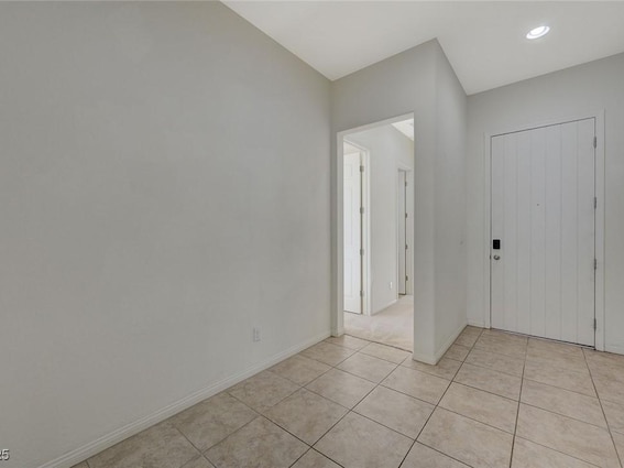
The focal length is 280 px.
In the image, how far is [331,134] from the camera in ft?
10.8

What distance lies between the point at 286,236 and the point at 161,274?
3.98ft

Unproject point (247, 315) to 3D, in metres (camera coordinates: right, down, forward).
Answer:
(-0.56, 0.69, 2.33)

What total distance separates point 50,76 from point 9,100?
0.23m

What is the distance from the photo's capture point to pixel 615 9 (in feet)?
7.49

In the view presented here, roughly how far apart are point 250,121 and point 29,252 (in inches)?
67.4

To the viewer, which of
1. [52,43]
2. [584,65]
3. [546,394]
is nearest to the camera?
[52,43]

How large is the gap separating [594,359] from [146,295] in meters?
3.99

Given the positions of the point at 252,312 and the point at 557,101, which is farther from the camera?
the point at 557,101

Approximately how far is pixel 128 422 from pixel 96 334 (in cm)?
60

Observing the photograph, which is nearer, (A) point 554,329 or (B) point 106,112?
(B) point 106,112

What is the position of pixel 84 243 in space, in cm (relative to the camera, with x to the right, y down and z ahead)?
(-125, 5, 145)

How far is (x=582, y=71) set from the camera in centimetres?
306

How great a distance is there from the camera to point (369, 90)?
9.80 feet

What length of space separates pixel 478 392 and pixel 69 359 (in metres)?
2.73

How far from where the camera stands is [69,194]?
1.40 m

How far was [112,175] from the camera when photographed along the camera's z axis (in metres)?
1.55

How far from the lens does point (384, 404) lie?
2021 millimetres

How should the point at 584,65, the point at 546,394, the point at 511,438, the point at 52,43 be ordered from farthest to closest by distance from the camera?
the point at 584,65 > the point at 546,394 > the point at 511,438 > the point at 52,43

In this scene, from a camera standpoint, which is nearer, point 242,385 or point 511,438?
point 511,438

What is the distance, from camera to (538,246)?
3.31 m

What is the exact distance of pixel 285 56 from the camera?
2707 millimetres

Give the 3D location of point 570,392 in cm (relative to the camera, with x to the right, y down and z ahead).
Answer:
(197, 121, 222)
